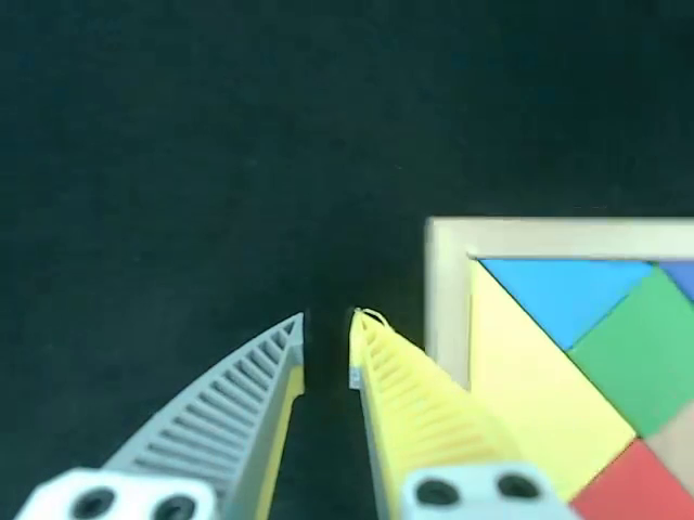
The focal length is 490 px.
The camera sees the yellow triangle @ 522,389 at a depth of 0.149 meters.
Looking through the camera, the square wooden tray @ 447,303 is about 0.147 meters away.
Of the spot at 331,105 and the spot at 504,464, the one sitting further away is the spot at 331,105.
